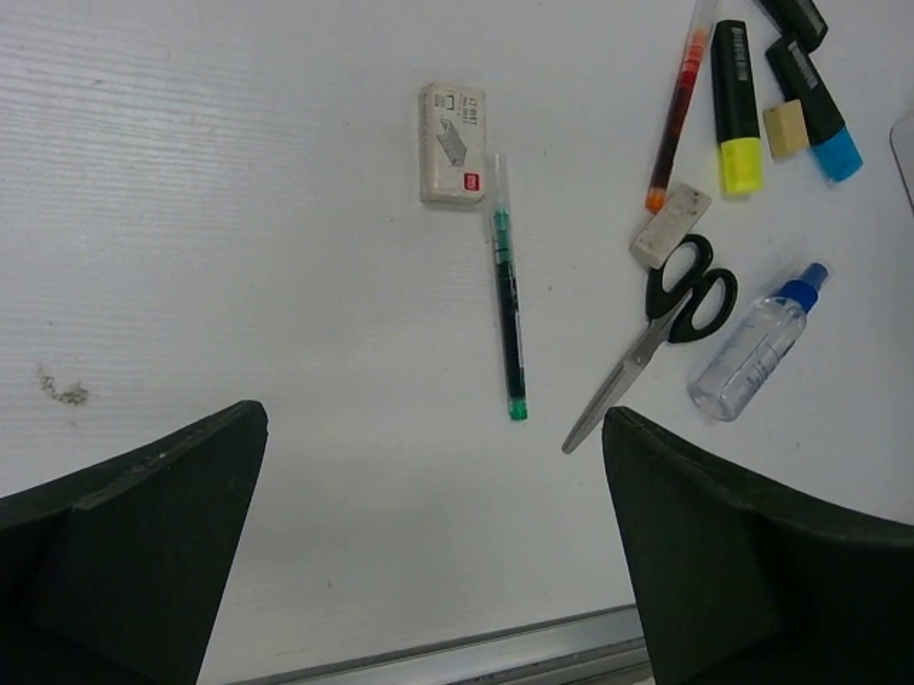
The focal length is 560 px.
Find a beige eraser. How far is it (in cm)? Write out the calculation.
Pixel: (786, 122)
Edge pixels: (781, 105), (791, 154)
Size in pixels = sqrt((791 - 781)**2 + (154 - 105)**2) = 50 px
Physical size ~ 3.2 cm
Depth = focal length * physical size / size in pixels = 560 * 3.2 / 50 = 35.8 cm
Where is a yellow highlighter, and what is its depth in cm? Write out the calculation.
Pixel: (734, 86)
Edge pixels: (716, 109), (755, 105)
Size in pixels = sqrt((755 - 716)**2 + (109 - 105)**2) = 39 px
Physical size ~ 2.4 cm
Depth = focal length * physical size / size in pixels = 560 * 2.4 / 39 = 34.5 cm
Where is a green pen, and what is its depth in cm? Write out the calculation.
Pixel: (500, 203)
Edge pixels: (495, 154), (518, 420)
Size in pixels = sqrt((518 - 495)**2 + (420 - 154)**2) = 267 px
Physical size ~ 14.1 cm
Depth = focal length * physical size / size in pixels = 560 * 14.1 / 267 = 29.6 cm
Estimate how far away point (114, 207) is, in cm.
23.1
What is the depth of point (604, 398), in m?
0.326
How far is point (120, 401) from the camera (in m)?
0.236
